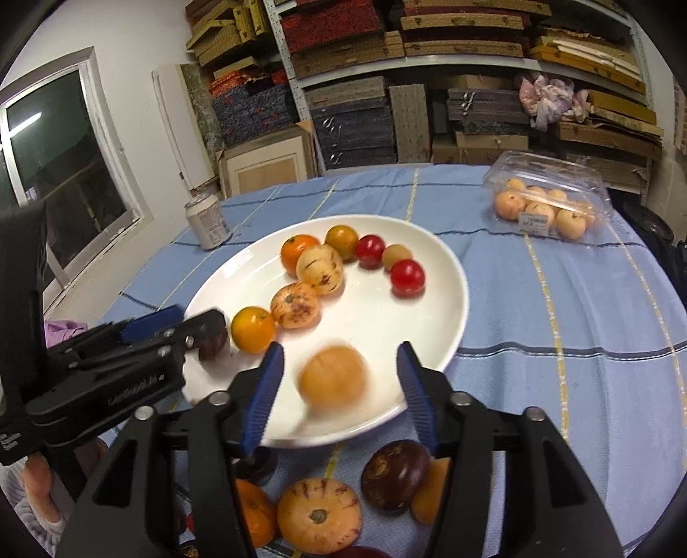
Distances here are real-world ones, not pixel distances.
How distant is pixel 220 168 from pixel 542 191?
1.588 m

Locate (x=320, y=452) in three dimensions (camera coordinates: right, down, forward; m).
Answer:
(-0.012, 0.109, 0.145)

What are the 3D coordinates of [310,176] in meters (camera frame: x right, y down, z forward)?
(-0.144, -0.531, 1.239)

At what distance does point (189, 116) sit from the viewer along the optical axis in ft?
3.739

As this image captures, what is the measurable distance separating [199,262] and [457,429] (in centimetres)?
43.7

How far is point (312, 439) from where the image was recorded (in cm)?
11.7

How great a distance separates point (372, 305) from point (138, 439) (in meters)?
0.198

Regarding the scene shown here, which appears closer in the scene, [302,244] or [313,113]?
[302,244]

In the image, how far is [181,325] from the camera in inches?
5.35

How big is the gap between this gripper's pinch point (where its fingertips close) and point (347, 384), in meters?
0.019

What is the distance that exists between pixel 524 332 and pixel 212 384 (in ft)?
0.831

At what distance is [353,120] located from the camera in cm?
109.9

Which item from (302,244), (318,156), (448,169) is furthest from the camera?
(318,156)

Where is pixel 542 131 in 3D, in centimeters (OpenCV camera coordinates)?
(84.3, -62.9, 71.0)

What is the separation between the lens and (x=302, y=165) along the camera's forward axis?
1.201 m

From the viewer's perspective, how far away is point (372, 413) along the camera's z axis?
147mm

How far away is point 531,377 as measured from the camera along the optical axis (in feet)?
0.461

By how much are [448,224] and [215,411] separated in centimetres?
32.0

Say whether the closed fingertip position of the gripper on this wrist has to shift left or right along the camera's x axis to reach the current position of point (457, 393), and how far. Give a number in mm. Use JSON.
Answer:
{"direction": "right", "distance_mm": 38}

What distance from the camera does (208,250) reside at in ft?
1.395

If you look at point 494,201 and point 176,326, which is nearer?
point 176,326

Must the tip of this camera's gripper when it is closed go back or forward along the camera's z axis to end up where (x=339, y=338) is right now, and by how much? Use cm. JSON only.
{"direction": "forward", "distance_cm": 7.7}

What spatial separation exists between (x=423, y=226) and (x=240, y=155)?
133.9cm

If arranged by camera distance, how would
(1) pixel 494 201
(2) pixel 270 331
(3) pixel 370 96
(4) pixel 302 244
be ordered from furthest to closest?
(3) pixel 370 96, (1) pixel 494 201, (4) pixel 302 244, (2) pixel 270 331

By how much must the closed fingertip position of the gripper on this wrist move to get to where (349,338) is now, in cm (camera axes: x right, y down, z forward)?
(0.7, 0.8, 7.5)

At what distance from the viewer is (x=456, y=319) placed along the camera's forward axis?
0.161 meters

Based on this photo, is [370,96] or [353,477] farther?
[370,96]
